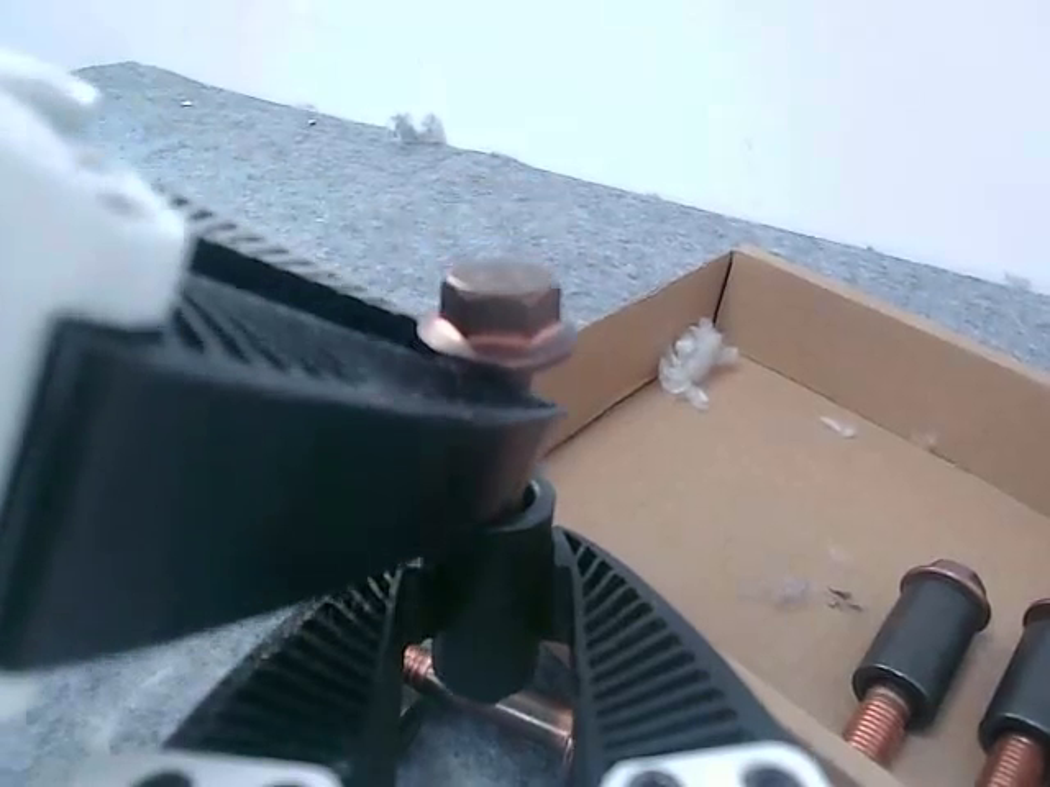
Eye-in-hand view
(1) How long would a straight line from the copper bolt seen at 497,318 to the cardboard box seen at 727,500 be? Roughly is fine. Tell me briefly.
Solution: Roughly 16 cm.
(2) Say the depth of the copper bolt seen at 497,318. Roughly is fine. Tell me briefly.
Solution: Roughly 8 cm.
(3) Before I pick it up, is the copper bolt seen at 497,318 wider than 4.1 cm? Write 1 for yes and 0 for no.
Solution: 0
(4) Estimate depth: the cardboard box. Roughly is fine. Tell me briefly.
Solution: The depth is 22 cm.
